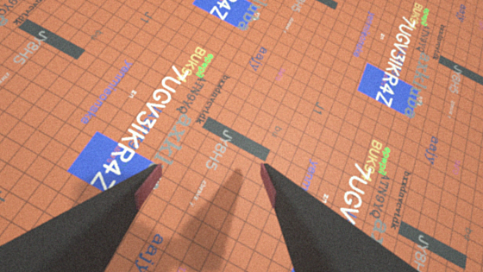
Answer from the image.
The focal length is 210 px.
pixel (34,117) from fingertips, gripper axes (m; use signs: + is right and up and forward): [-0.144, 0.030, 0.034]
